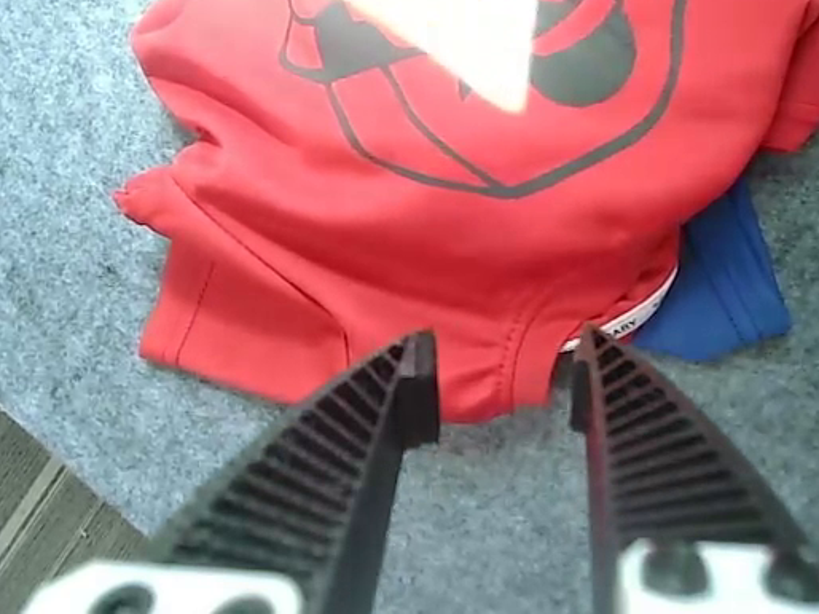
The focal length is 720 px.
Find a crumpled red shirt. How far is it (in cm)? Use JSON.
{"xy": [448, 166], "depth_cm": 21.7}
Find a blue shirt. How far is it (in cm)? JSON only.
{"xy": [733, 287], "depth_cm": 25.2}
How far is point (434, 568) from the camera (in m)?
0.275
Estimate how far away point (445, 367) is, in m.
0.248
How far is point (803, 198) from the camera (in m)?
0.259
